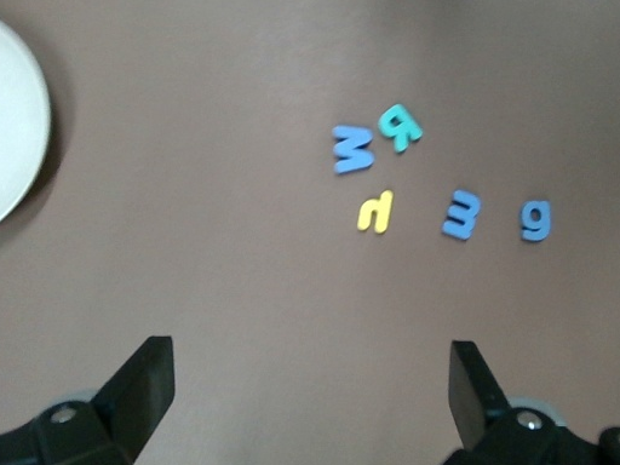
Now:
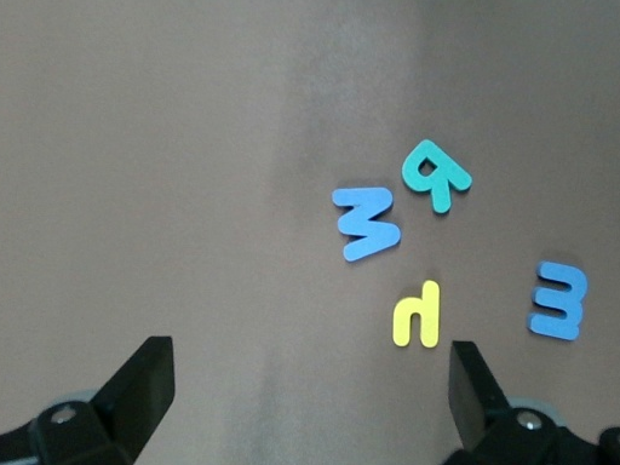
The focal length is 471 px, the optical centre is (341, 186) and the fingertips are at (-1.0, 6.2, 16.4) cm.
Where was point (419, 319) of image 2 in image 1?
[376, 214]
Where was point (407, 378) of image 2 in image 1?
[362, 252]
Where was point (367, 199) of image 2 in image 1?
[354, 135]
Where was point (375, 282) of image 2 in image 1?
[352, 188]
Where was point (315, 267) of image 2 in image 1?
[314, 174]
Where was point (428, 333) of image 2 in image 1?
[380, 224]
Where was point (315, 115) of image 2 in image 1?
[328, 78]
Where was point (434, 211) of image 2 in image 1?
[395, 150]
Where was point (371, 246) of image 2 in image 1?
[353, 164]
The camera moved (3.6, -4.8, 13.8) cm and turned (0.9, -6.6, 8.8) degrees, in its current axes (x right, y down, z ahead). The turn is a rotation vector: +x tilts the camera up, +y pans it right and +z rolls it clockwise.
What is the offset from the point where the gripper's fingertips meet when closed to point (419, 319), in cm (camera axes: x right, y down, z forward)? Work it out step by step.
Same point in image 1: (376, 214)
Lens distortion: small
Without the rotation = (376, 214) rotated by (-0.9, 6.6, -8.8) degrees = (436, 212)
Disparity in y = 212 - 319 = -107 px
Pixels from centre = 212 - 186 = 26 px
Depth = (focal length · move down - pixels from centre · move ahead) / disparity = (471 · (-4.8) - 26 · 13.8) / (-107) = (-2260.8 - 358.8) / (-107) = -2619.6 / (-107) = 24.5 cm
Right of the camera = (x - centre x) · depth / focal length = (419 - 341) · 24.5 / 471 = 4.1 cm
Down from the camera = (y - centre y) · depth / focal length = (319 - 186) · 24.5 / 471 = 6.9 cm
From the fingertips = (right, down, depth) - fingertips = (4.1, 6.9, 24.5) - (-1.0, 6.2, 16.4) = (5.1, 0.7, 8.1) cm
Would closing now pinch that exact spot? no
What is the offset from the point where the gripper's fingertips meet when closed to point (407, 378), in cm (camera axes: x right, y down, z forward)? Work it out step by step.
Same point in image 1: (362, 252)
Lens distortion: small
Without the rotation = (362, 252) rotated by (-0.9, 6.6, -8.8) degrees = (427, 252)
Disparity in y = 252 - 378 = -126 px
Pixels from centre = 252 - 186 = 66 px
Depth = (focal length · move down - pixels from centre · move ahead) / disparity = (471 · (-4.8) - 66 · 13.8) / (-126) = (-2260.8 - 910.8) / (-126) = -3171.6 / (-126) = 25.2 cm
Right of the camera = (x - centre x) · depth / focal length = (407 - 341) · 25.2 / 471 = 3.5 cm
Down from the camera = (y - centre y) · depth / focal length = (378 - 186) · 25.2 / 471 = 10.3 cm
From the fingertips = (right, down, depth) - fingertips = (3.5, 10.3, 25.2) - (-1.0, 6.2, 16.4) = (4.5, 4.1, 8.8) cm
Would closing now pinch that exact spot? no
